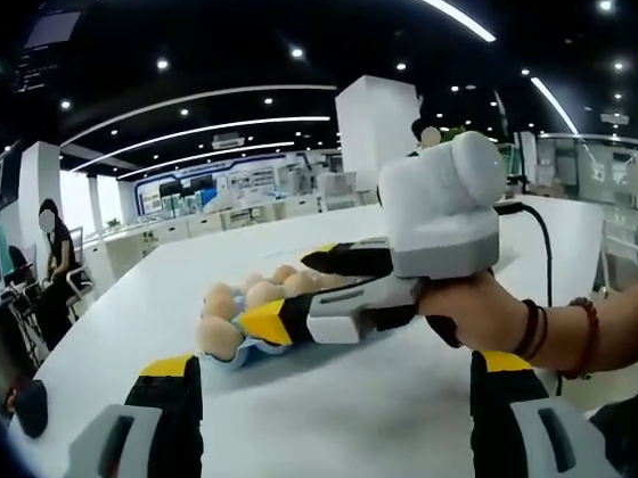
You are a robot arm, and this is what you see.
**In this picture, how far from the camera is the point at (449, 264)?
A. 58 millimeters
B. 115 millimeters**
B

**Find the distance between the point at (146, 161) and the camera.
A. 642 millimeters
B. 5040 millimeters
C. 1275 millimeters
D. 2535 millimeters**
B

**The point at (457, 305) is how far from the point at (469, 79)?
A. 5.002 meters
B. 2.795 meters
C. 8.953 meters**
A

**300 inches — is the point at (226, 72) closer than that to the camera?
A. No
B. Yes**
B

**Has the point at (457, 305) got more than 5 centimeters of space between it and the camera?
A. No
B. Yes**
B

